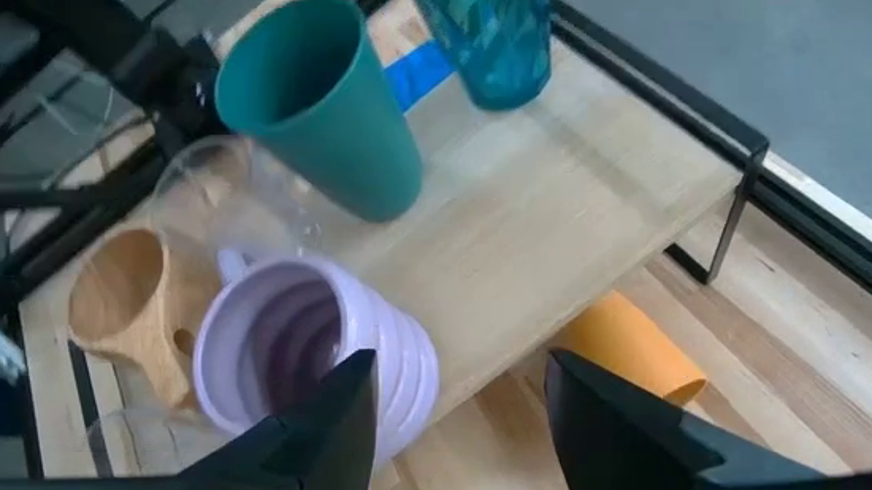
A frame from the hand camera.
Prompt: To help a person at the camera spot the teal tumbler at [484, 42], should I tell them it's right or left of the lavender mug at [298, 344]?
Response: Right

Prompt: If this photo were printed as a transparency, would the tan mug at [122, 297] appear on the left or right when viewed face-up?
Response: Left

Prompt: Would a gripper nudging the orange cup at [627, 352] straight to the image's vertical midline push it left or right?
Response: Left

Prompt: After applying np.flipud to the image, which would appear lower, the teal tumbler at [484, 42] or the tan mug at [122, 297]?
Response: The teal tumbler

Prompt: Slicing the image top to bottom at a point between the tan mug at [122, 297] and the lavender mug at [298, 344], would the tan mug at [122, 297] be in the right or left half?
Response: Left

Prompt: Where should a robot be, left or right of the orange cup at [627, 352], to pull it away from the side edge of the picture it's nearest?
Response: Left

